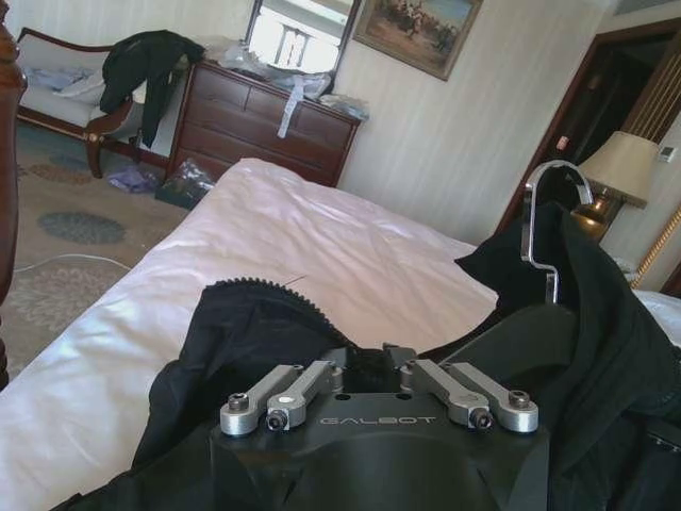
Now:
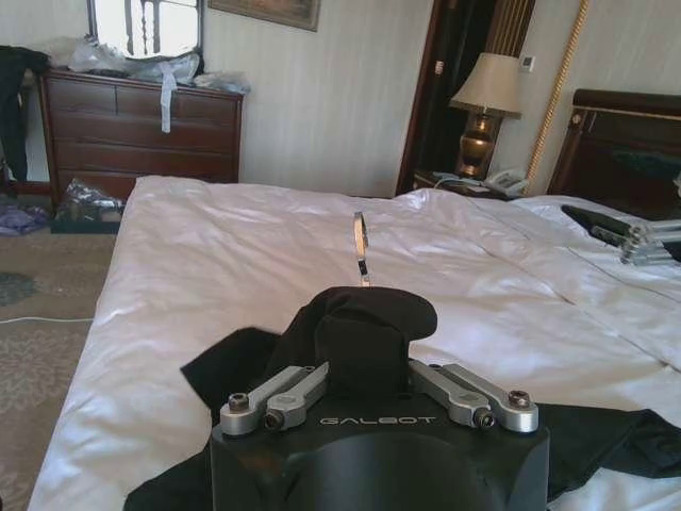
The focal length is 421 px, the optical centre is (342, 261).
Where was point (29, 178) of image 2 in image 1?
[153, 149]
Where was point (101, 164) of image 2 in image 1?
[216, 151]
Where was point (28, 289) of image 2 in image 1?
[117, 236]
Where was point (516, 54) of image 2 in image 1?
[656, 140]
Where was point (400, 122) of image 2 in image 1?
[507, 188]
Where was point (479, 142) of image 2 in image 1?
[590, 221]
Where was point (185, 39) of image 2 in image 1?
[323, 67]
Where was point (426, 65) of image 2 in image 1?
[548, 138]
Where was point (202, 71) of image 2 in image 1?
[330, 92]
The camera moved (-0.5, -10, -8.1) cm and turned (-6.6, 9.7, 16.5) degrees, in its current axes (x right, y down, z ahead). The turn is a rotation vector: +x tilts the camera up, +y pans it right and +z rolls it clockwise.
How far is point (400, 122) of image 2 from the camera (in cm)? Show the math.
Same point in image 1: (507, 188)
Lens distortion: small
Corrected for the turn = (507, 188) rotated by (6.6, -9.7, -16.5) degrees = (400, 108)
Shift in y = 108 - 122 = -14 px
Pixels from centre = 108 - 261 = -153 px
Depth = (focal length · move down - pixels from centre · move ahead) / shift = (421 · (-10) - (-153) · (-8.1)) / (-14) = (-4210 - 1239.3) / (-14) = -5449.3 / (-14) = 389.2 cm
